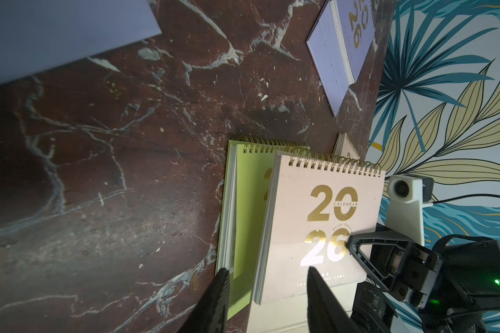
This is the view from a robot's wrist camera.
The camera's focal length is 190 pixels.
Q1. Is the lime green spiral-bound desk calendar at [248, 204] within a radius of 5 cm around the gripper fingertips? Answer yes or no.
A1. No

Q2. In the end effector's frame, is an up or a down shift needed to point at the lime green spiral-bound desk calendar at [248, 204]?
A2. Down

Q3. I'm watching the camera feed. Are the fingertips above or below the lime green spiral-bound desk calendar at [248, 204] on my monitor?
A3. Below

